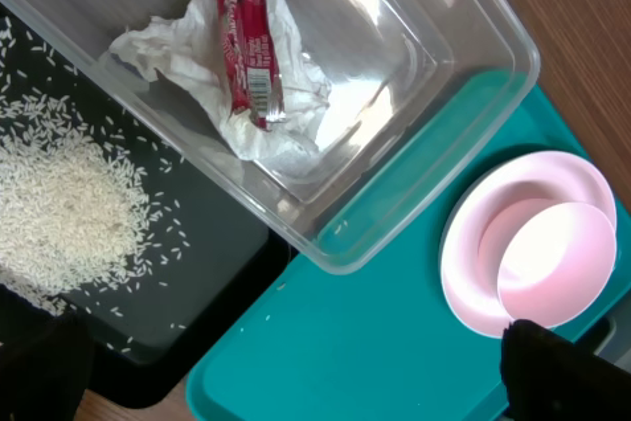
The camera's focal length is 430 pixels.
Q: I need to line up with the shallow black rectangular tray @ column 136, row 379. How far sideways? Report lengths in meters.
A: Left by 0.136 m.
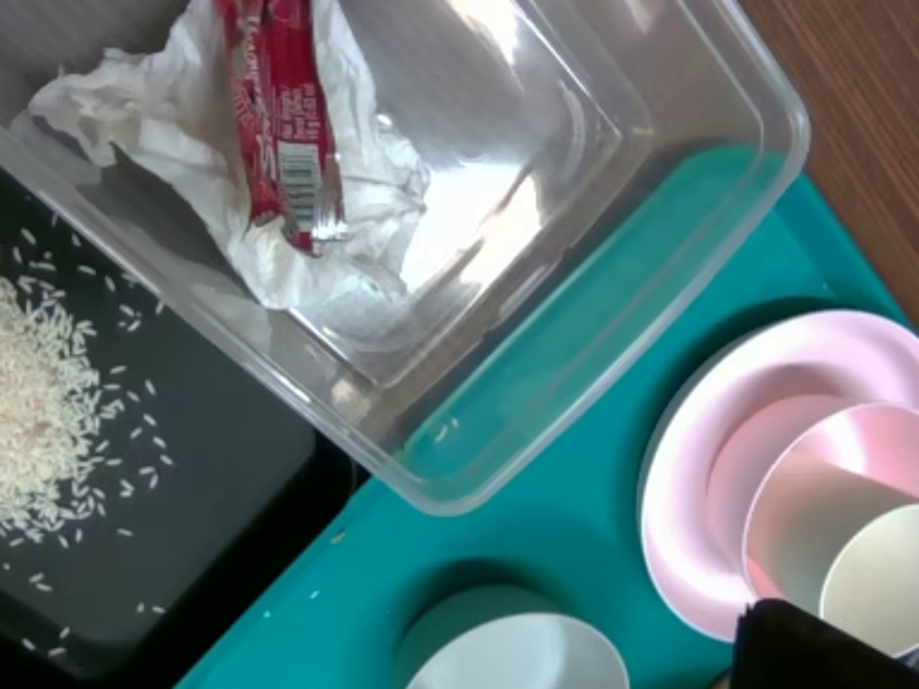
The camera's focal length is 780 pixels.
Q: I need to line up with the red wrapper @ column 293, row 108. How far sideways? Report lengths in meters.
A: Left by 0.026 m.
